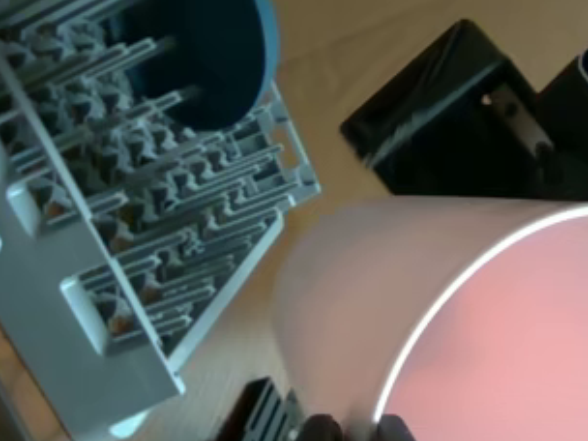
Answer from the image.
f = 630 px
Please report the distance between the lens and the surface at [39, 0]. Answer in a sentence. Along the camera's viewing axis, the surface at [39, 0] is 53.5 centimetres out.
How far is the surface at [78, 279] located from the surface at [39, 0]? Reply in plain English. Straight-line distance, the surface at [78, 279] to the surface at [39, 0]: 24.4 centimetres.
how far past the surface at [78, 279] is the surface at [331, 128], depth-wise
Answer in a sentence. The surface at [331, 128] is farther from the camera than the surface at [78, 279] by 55.1 centimetres.
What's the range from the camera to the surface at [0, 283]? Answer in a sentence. The z-distance from the camera to the surface at [0, 283] is 44.9 centimetres.
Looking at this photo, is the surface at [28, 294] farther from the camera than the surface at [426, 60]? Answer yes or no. Yes
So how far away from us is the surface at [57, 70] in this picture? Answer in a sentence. The surface at [57, 70] has a depth from the camera of 53.5 centimetres.
